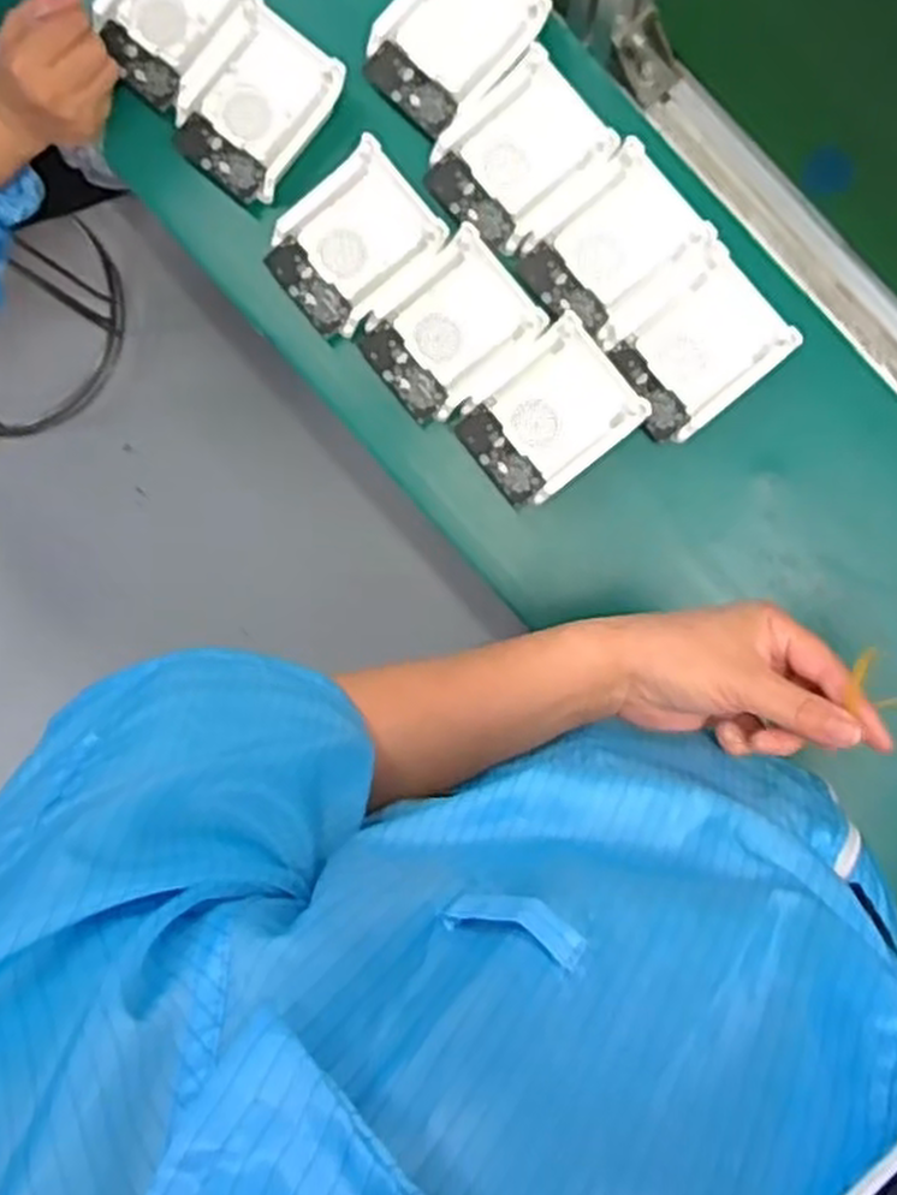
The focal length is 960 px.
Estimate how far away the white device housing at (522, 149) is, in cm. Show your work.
Endpoints: (448, 212), (573, 87)
Actual size ≈ 12.0 cm
Size in pixels = sqrt((573 - 448)^2 + (212 - 87)^2) = 177 px
Depth = focal length * actual size / size in pixels = 960 * 12.0 / 177 = 65.1 cm
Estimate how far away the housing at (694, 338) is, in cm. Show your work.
Endpoints: (644, 426), (781, 315)
Actual size ≈ 12.1 cm
Size in pixels = sqrt((781 - 644)^2 + (426 - 315)^2) = 176 px
Depth = focal length * actual size / size in pixels = 960 * 12.1 / 176 = 66.0 cm
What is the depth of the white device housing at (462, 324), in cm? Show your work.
Endpoints: (382, 382), (508, 270)
Actual size ≈ 11.5 cm
Size in pixels = sqrt((508 - 382)^2 + (382 - 270)^2) = 169 px
Depth = focal length * actual size / size in pixels = 960 * 11.5 / 169 = 65.3 cm
